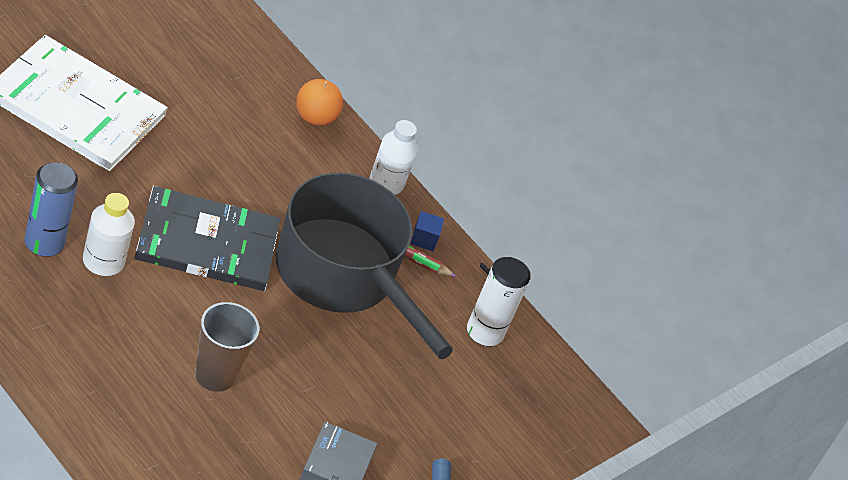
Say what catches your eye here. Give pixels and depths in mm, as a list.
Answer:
- bottle (109, 236): 2873 mm
- cube (427, 231): 3082 mm

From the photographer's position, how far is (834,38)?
504.4 centimetres

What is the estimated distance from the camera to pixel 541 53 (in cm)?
475.9

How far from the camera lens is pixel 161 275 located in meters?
2.956

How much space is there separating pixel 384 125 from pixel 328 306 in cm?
154.8

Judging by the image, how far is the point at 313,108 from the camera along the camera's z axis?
3168 millimetres

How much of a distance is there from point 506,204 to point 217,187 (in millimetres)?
1428

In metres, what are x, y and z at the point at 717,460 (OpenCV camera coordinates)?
(0.322, 0.242, 2.447)

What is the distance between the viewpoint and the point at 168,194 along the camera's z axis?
9.942ft

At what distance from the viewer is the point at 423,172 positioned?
4.439 meters

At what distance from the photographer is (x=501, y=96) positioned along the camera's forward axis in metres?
4.640

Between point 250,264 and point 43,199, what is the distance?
0.302m

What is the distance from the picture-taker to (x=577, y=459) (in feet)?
9.618

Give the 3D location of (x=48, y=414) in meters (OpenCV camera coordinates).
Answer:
(-0.465, 0.216, 2.765)

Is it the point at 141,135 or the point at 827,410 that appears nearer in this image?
the point at 827,410

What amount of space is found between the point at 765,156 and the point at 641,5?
0.474 metres

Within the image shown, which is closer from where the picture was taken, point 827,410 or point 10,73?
point 827,410
